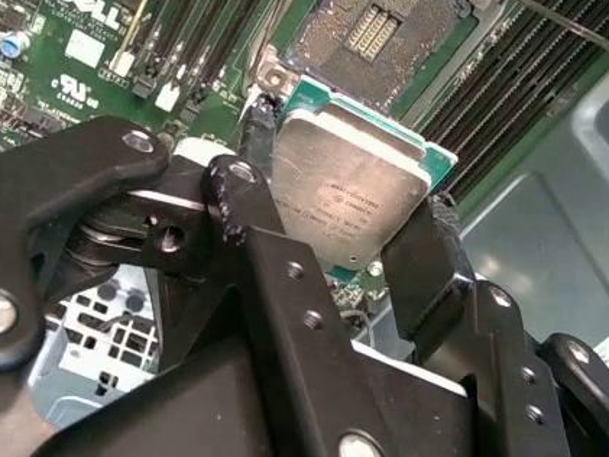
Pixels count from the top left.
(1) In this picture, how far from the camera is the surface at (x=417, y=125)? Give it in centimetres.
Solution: 24.7 centimetres
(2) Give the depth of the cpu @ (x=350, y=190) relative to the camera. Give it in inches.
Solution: 5.8 inches
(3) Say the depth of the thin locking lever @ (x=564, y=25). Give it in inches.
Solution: 8.6 inches
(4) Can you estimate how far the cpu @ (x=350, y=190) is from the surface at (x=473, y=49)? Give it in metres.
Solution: 0.116 metres
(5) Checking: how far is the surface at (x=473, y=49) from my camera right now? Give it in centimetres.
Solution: 22.7 centimetres
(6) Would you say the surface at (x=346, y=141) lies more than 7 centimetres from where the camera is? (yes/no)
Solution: Yes
